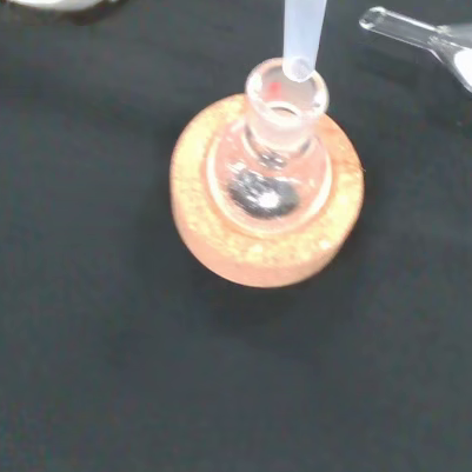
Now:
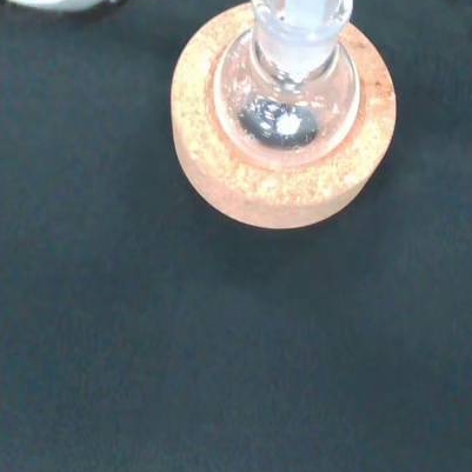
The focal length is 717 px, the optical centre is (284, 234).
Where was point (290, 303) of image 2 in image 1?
[275, 353]
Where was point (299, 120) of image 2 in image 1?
[280, 195]
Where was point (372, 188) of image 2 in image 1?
[345, 251]
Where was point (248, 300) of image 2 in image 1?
[239, 351]
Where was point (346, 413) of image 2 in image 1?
[326, 450]
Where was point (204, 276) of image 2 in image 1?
[199, 330]
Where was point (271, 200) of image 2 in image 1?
[257, 264]
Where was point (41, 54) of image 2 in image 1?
[56, 140]
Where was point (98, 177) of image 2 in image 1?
[106, 245]
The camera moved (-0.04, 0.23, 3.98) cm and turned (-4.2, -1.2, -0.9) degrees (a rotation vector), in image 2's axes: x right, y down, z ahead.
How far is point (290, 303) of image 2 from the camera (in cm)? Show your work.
Same point in image 1: (275, 353)
Lens distortion: small
Without the rotation = (275, 353) rotated by (4.2, 1.2, 0.9) degrees = (289, 300)
Shift in y = 300 - 303 = -3 px, too small to triangulate
Estimated depth ≈ 26.1 cm
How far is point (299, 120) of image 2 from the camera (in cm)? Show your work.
Same point in image 1: (280, 195)
Lens distortion: small
Without the rotation = (280, 195) rotated by (4.2, 1.2, 0.9) degrees = (296, 142)
Shift in y = 142 - 120 = 22 px
Pixels from centre = 142 - 234 = -92 px
Depth = (focal length · move down - pixels from centre · move ahead) / shift = (717 · 0.23 - (-92) · 3.98) / 22 = (164.91 - (-366.16)) / 22 = 531.07 / 22 = 24.1 cm
